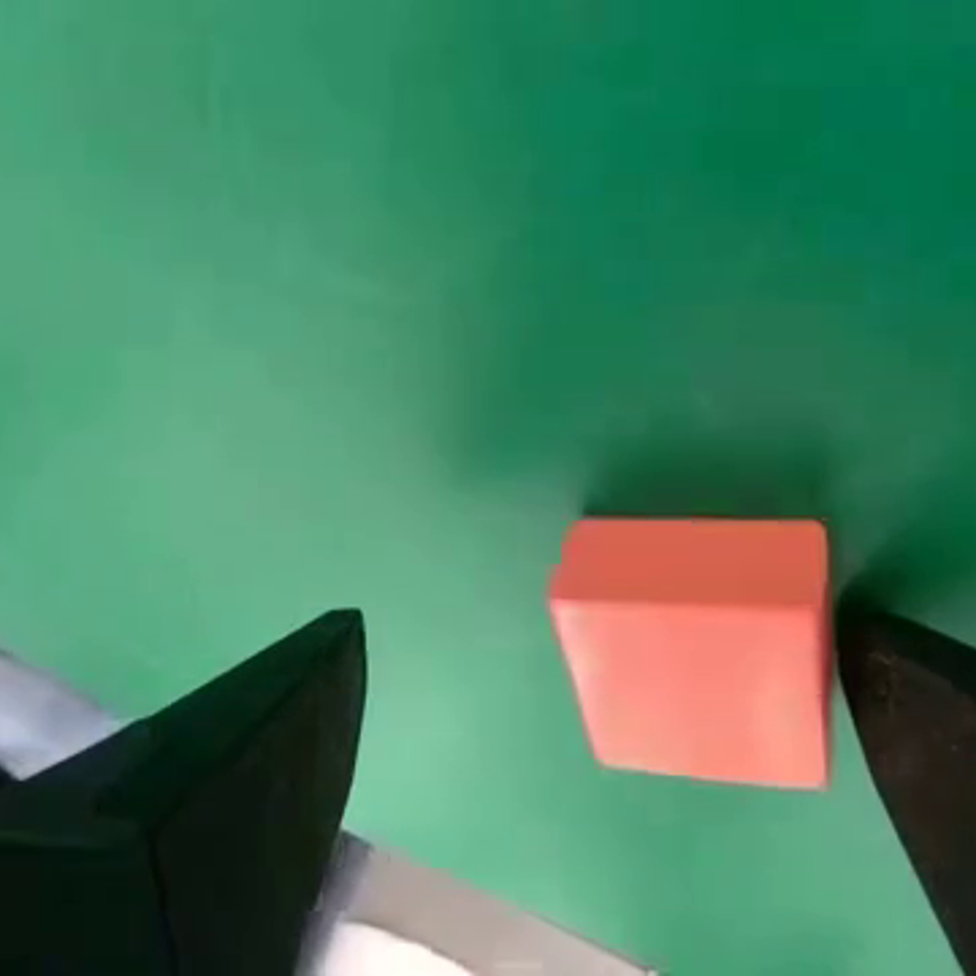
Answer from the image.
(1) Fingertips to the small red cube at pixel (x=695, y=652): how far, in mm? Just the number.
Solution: 14
